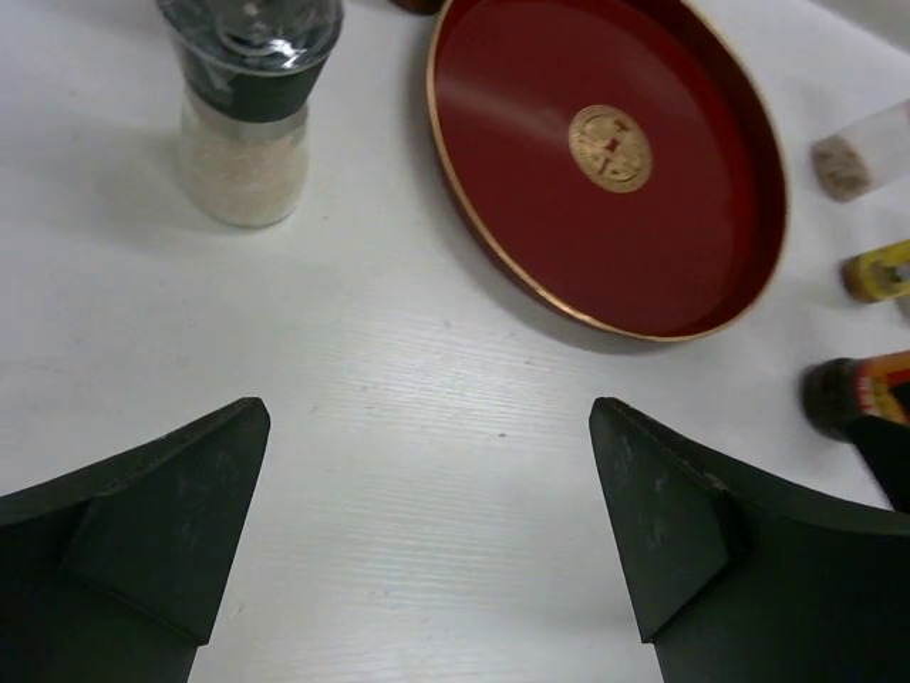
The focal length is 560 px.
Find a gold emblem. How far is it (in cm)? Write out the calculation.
Position in the image: (612, 150)
Edge pixels: (584, 108), (637, 189)
Span in pixels = √((637 - 584)² + (189 - 108)²) = 97 px
Real span ≈ 7.1 cm
Distance from the camera = focal length · real span / span in pixels = 560 · 7.1 / 97 = 41.0 cm
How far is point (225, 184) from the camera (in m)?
0.264
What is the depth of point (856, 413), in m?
0.394
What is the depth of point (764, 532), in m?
0.070
